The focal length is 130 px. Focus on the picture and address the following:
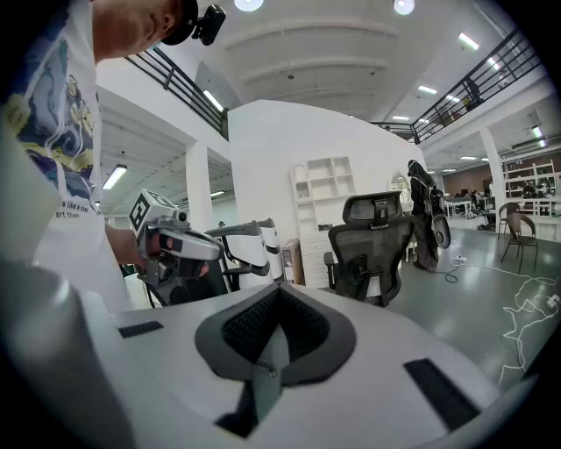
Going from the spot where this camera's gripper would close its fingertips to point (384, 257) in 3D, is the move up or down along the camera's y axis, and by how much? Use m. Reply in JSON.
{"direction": "down", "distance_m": 0.182}

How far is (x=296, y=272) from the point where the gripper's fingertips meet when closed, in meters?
1.746

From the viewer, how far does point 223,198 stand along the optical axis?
436.6cm

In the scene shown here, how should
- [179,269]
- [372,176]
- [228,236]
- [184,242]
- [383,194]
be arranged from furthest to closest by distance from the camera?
[372,176] → [228,236] → [383,194] → [179,269] → [184,242]

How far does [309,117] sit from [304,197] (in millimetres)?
1624

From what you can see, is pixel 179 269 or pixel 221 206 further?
pixel 221 206

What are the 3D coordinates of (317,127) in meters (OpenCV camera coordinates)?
(0.664, -1.712, 2.102)

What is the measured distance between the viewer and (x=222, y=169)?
2.883 metres

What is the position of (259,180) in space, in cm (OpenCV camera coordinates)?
(-39.7, -73.1, 232.8)

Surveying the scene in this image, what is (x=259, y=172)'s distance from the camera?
7.612 ft

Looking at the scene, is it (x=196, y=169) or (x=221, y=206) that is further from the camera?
(x=221, y=206)

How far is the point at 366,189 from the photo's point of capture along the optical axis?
6.689ft

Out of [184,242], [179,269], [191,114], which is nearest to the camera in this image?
[184,242]

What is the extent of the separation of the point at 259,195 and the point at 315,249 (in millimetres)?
1355

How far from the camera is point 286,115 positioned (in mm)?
2185

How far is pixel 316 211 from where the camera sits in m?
2.153

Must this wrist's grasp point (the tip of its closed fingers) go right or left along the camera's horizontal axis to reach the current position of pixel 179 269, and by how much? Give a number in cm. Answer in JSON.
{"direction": "left", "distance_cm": 18.0}

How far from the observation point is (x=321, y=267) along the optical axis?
1663mm

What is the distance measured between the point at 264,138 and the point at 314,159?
1.072 m

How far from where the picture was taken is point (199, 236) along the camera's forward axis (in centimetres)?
22.7

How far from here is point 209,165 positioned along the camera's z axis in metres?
2.534

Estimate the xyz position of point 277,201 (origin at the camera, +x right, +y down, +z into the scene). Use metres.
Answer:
(-0.075, -0.334, 2.281)

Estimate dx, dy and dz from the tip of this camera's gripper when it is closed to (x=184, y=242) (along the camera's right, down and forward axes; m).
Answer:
(-0.135, -0.021, 0.060)

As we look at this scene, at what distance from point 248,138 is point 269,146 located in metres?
0.513

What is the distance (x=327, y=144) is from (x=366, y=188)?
1038 mm

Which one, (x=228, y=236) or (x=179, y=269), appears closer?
(x=179, y=269)

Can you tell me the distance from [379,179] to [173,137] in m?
3.254
